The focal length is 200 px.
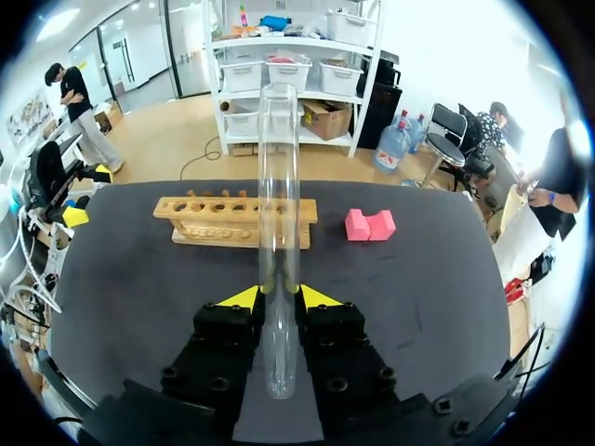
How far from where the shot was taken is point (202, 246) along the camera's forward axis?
0.314 meters

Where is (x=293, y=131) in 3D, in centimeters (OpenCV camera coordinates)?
(0.4, -4.4, 9.6)

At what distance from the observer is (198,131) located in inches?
75.20

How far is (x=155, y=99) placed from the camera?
2656 mm

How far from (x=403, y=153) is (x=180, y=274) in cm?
173.1

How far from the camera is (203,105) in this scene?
2.347 metres

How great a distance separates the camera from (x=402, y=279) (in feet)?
0.954

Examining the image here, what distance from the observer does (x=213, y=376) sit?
0.044m

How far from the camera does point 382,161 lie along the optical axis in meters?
1.541

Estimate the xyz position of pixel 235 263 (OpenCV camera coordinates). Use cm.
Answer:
(-8.0, 7.5, 30.2)

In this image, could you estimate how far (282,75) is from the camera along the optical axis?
105.0 centimetres

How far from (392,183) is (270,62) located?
4.475 ft

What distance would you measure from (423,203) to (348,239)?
24.8 centimetres

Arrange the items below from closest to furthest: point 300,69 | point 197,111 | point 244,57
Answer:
point 300,69 < point 244,57 < point 197,111

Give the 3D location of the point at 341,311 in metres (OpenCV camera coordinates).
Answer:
(0.024, 0.041, 0.076)

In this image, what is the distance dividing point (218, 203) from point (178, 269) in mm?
140

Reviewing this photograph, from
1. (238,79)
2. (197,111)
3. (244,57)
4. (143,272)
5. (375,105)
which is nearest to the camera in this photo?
(143,272)

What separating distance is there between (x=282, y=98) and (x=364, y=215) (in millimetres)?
322

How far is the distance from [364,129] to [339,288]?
5.635 feet

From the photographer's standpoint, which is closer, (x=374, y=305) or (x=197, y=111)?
(x=374, y=305)

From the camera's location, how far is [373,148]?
1747mm

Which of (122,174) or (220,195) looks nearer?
(220,195)

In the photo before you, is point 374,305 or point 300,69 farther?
point 300,69
